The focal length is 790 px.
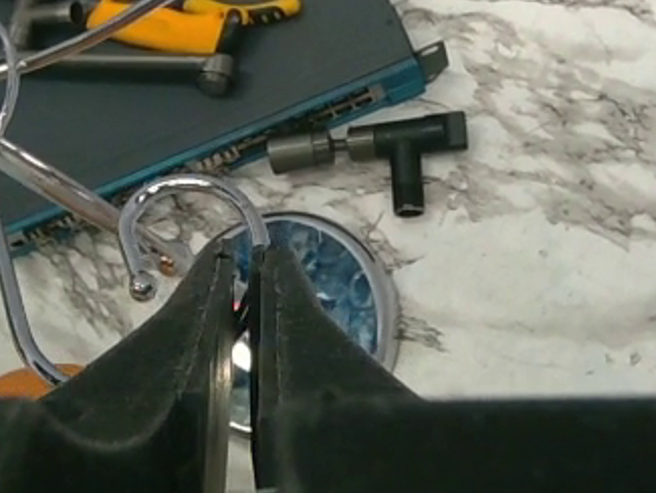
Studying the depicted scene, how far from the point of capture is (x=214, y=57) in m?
0.501

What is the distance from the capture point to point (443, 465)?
0.111ft

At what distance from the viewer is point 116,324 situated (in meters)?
0.539

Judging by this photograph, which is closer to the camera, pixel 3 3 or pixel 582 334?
pixel 582 334

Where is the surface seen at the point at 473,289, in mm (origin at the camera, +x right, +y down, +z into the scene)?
(86, 25, 484)

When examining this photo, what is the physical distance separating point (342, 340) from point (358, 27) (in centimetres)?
43.6

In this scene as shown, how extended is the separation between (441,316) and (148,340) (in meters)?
0.397

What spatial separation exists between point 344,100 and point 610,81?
0.169m

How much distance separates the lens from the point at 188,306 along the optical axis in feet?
0.364

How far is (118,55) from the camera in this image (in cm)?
52.3

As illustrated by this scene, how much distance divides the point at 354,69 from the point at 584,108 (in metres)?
0.147

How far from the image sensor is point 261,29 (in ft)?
1.723

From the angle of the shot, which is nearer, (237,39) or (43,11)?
(237,39)

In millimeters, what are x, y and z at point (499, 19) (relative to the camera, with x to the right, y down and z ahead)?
(117, -155, 533)

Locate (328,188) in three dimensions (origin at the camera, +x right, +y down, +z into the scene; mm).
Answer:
(-1, -39, 528)

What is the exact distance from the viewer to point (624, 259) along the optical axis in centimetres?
46.7

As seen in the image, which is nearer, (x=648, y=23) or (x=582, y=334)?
(x=582, y=334)

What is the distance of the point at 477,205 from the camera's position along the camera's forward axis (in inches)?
19.64

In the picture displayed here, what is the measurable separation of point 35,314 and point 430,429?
565 millimetres

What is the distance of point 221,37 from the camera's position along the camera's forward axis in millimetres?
508

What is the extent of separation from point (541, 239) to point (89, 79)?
1.074 feet

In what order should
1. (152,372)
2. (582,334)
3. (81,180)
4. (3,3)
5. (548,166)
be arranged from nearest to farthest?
(152,372)
(582,334)
(548,166)
(81,180)
(3,3)

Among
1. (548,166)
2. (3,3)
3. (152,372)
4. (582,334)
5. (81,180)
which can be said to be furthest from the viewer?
(3,3)
